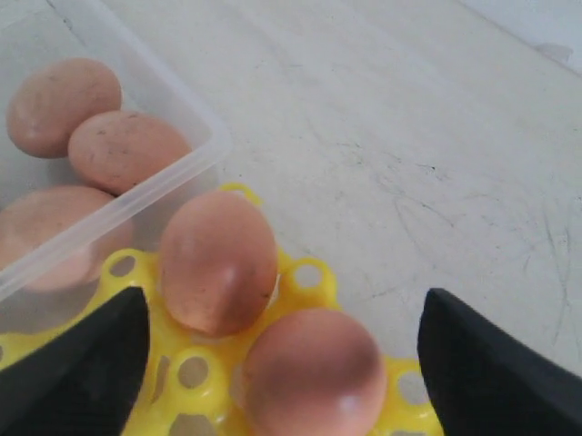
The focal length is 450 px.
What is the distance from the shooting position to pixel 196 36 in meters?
0.30

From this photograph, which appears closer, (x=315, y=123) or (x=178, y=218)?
(x=178, y=218)

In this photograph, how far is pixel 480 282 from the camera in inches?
8.09

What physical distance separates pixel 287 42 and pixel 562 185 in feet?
0.60

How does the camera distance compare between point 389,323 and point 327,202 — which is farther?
point 327,202

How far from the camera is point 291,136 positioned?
0.837 ft

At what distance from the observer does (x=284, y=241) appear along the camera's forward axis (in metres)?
0.22

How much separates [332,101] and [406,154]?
2.23 inches

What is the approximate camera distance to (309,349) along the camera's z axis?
124 millimetres

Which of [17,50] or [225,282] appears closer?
[225,282]

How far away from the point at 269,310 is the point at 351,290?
0.188ft

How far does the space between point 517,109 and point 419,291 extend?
132 millimetres

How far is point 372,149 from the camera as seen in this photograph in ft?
0.82

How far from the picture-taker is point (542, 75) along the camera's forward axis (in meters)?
0.28

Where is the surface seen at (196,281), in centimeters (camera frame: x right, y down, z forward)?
(-3.0, 2.7, 14.5)

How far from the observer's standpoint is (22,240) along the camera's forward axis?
0.573 feet

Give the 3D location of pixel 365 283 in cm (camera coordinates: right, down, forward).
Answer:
(3.5, 3.9, 20.6)
